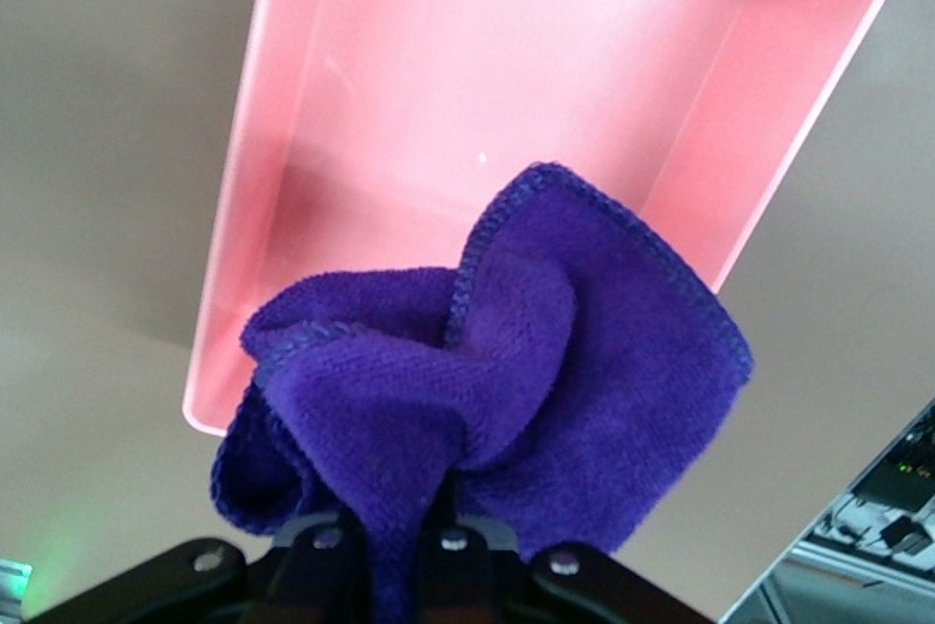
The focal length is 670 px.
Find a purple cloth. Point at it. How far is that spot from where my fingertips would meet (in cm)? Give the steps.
Where the fingertips would meet: at (410, 490), depth ≈ 16.4 cm
Purple cloth: at (485, 348), depth ≈ 15.5 cm
Ahead = object depth − fingertip depth = 15.5 − 16.4 = -0.9 cm
Right of the fingertips ≈ 1.8 cm
Down from the fingertips ≈ -3.7 cm
Total distance = √(ahead² + right² + down²) = √((-0.9)² + 1.8² + (-3.7)²) = 4.2 cm
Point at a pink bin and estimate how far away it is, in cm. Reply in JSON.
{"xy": [468, 21], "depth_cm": 36.3}
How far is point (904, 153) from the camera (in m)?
0.405
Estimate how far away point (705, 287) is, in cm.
15.8
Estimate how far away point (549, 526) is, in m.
0.144
